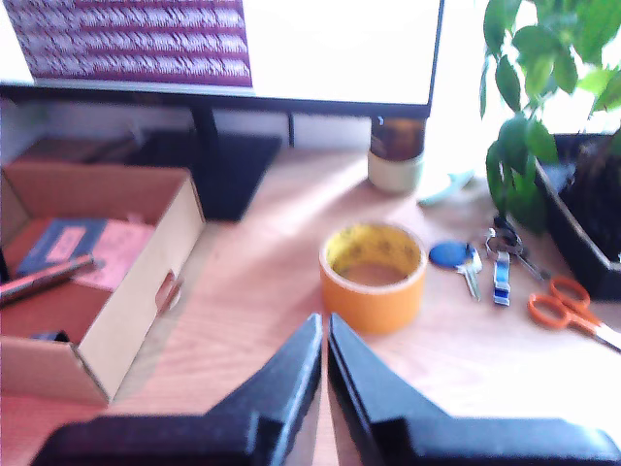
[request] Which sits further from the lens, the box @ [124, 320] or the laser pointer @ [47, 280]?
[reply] laser pointer
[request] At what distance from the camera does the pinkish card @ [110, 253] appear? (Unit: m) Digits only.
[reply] 0.453
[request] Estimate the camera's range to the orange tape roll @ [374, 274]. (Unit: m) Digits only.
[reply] 0.414
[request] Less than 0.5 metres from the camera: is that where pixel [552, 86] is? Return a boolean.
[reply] true
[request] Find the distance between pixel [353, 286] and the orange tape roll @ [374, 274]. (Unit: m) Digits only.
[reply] 0.079
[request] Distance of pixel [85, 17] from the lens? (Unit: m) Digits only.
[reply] 0.423
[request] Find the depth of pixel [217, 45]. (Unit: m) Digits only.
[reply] 0.416
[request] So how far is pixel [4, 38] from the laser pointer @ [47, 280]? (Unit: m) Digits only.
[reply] 0.257
